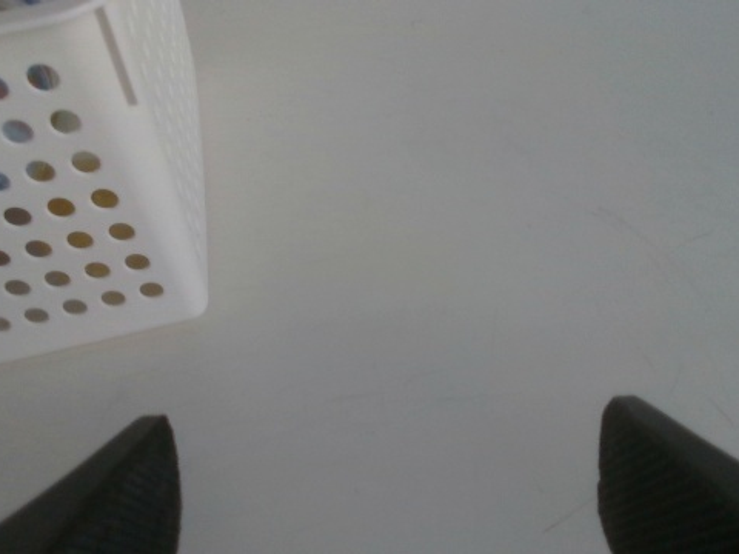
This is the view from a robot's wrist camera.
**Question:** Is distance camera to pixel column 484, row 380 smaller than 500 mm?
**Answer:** Yes

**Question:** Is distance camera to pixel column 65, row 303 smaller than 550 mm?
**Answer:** Yes

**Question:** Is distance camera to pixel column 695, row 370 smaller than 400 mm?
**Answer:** Yes

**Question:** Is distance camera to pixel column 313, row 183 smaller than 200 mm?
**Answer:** No

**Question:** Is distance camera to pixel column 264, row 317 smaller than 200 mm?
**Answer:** No

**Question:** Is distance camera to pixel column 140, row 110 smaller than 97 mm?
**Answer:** No

